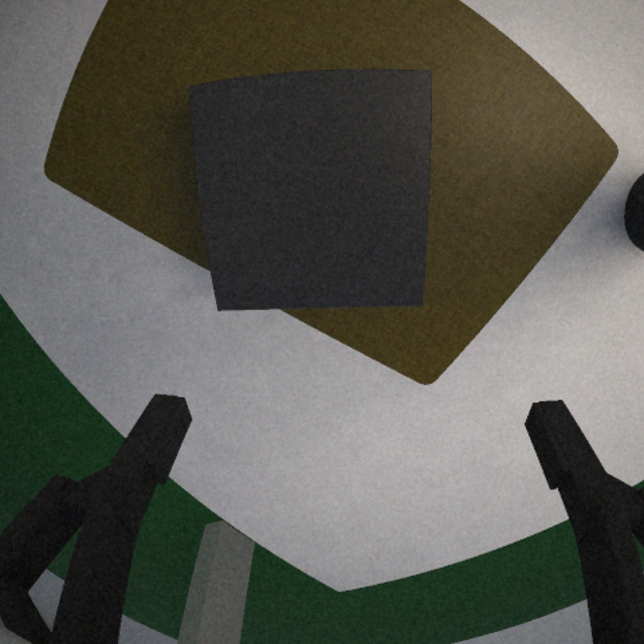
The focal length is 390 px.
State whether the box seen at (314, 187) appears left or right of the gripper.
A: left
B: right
A: left
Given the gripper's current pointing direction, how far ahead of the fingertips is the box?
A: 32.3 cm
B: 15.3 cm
B: 15.3 cm
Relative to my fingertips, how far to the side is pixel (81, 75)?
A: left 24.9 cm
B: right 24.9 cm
A: left 24.9 cm
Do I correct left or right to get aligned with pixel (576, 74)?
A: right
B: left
A: right
